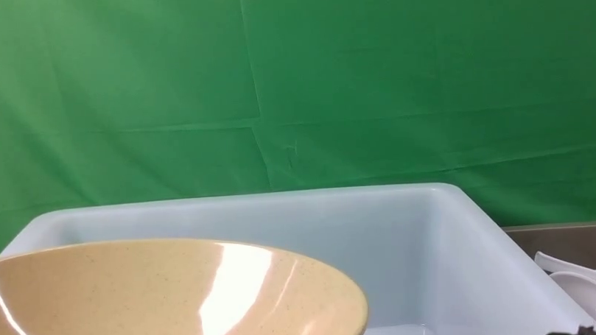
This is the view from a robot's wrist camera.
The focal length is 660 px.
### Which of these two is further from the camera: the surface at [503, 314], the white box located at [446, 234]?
white box located at [446, 234]

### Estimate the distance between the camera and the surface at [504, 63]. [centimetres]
74.9

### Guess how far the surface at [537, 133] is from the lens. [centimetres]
77.1

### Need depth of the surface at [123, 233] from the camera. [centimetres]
72.9

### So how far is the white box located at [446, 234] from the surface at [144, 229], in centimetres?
32.3

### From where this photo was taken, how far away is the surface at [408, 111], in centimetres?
76.2

